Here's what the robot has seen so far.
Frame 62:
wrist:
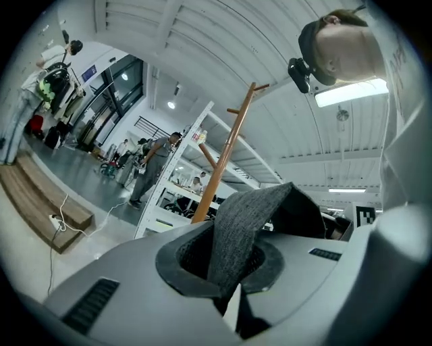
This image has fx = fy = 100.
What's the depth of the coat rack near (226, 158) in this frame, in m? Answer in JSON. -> {"value_m": 0.32}
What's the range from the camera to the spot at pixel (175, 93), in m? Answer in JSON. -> {"value_m": 3.92}
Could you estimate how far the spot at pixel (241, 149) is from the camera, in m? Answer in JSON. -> {"value_m": 1.36}
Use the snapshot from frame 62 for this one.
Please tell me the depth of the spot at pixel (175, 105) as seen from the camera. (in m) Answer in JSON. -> {"value_m": 4.76}
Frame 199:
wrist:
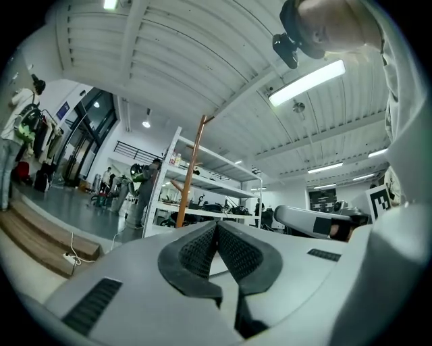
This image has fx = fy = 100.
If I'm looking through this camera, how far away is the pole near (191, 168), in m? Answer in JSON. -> {"value_m": 0.56}
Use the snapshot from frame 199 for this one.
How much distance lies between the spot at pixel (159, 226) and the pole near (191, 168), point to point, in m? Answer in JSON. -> {"value_m": 1.28}
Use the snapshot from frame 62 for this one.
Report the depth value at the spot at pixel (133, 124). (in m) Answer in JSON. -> {"value_m": 4.76}
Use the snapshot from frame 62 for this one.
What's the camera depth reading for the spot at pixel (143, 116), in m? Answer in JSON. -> {"value_m": 5.04}
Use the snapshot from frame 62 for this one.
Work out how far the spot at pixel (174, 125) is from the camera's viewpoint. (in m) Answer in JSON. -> {"value_m": 6.00}
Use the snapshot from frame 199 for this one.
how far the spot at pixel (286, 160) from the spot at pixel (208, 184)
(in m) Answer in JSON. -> {"value_m": 3.05}
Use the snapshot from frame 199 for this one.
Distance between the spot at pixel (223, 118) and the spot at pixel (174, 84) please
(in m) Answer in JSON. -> {"value_m": 1.14}
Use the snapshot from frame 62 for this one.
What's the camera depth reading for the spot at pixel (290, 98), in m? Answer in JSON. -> {"value_m": 1.20}
